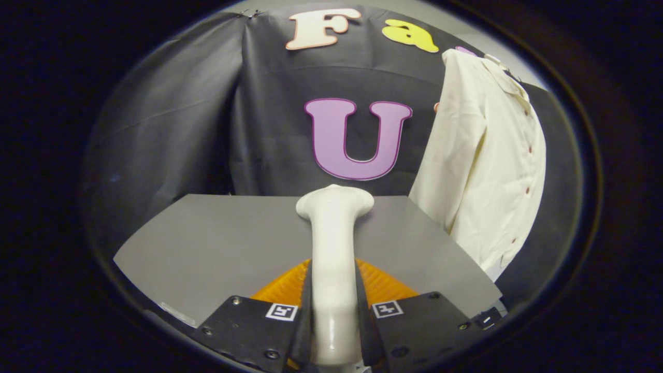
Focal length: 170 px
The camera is 14.2 cm above the tabletop.
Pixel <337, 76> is 35.4 cm above the tabletop.
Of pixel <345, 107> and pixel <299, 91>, pixel <299, 91> is higher.
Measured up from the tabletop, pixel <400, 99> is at 27.9 cm.
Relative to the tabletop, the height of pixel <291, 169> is 0.0 cm.
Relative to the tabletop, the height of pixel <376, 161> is 4.2 cm.
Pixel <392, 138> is 13.1 cm above the tabletop.
